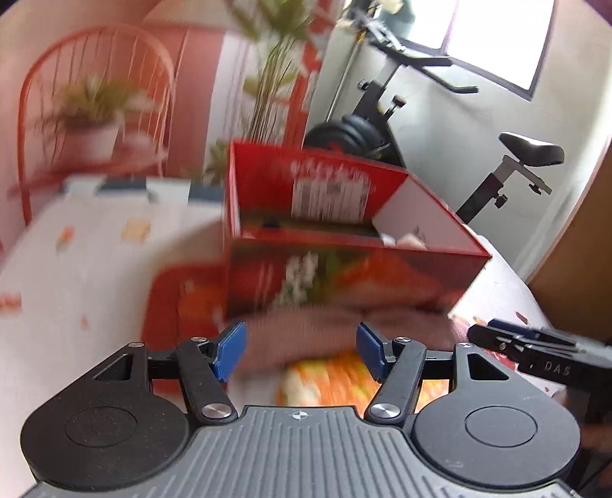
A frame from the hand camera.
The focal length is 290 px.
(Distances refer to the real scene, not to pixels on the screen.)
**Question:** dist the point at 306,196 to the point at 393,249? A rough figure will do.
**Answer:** 21 centimetres

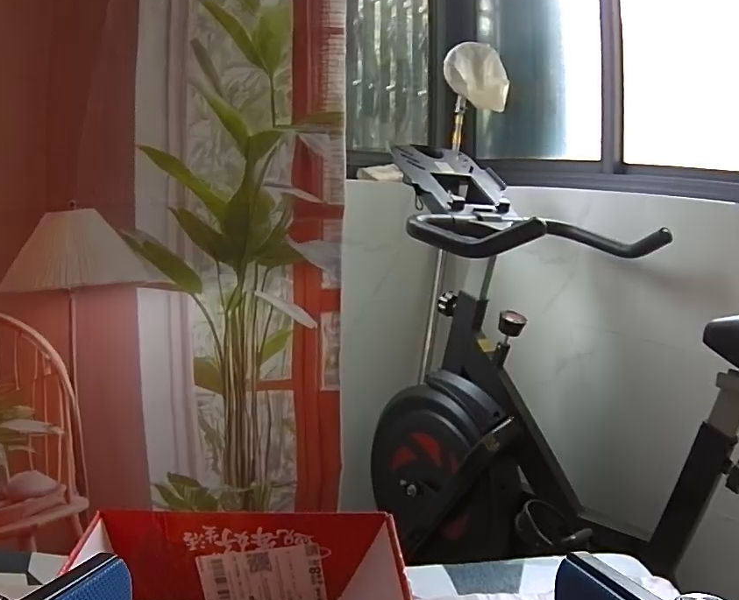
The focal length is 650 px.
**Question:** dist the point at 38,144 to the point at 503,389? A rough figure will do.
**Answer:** 100 centimetres

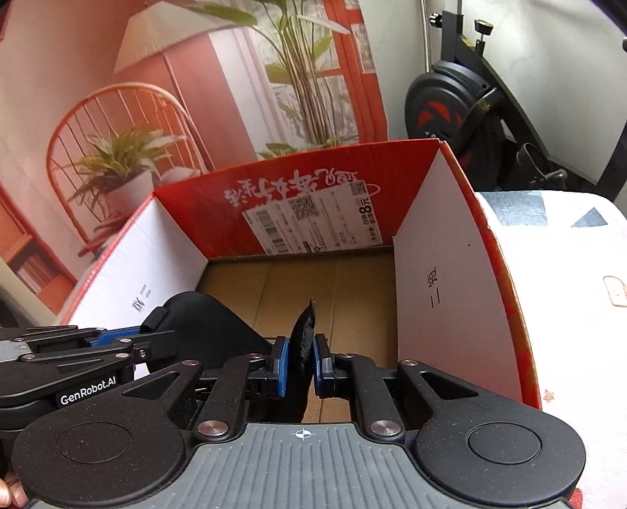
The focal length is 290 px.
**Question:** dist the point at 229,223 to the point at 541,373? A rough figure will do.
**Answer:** 36 centimetres

